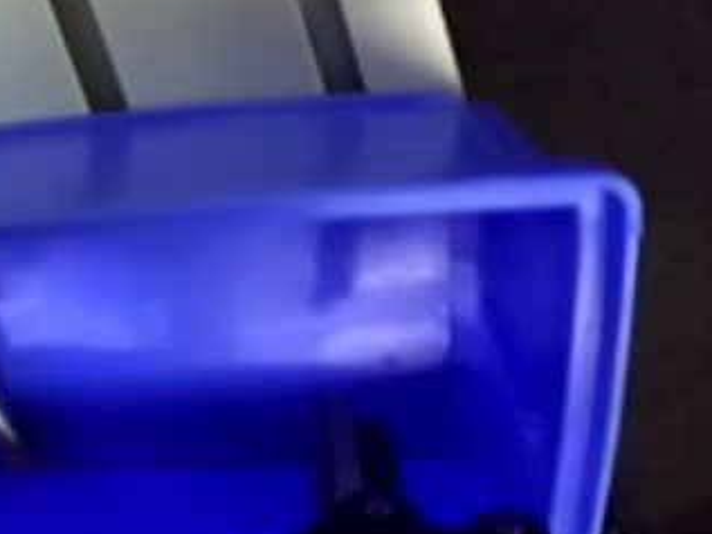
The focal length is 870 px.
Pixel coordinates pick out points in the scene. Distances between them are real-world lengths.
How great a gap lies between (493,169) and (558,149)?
1.063m

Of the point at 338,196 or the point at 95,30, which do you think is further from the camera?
the point at 95,30

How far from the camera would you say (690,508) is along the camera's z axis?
54.68 inches

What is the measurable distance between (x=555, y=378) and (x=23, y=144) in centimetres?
10.9

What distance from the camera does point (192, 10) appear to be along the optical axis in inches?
6.83

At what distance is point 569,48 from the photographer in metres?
1.092

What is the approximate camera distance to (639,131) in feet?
3.738

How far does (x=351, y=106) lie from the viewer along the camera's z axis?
0.170m

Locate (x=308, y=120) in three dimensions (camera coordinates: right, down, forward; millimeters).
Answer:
(-9, -28, 160)

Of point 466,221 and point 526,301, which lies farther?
point 466,221

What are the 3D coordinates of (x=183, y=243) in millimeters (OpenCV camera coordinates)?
(-39, -5, 190)

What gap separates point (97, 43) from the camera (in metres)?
0.178

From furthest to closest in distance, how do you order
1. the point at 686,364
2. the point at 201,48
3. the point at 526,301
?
the point at 686,364, the point at 201,48, the point at 526,301

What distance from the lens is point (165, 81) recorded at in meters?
0.179

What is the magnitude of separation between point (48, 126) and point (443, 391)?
111 mm

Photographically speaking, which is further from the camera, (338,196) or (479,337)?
(479,337)

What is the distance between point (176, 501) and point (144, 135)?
94 mm

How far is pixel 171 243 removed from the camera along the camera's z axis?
0.190m

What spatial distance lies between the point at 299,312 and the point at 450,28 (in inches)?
37.00

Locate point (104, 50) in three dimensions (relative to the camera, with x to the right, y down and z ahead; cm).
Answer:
(-5.4, -4.8, 17.9)

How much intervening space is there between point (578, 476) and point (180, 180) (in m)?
0.078

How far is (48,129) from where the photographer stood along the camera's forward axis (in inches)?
6.80

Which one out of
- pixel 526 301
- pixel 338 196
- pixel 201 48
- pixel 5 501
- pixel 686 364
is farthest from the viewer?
pixel 686 364
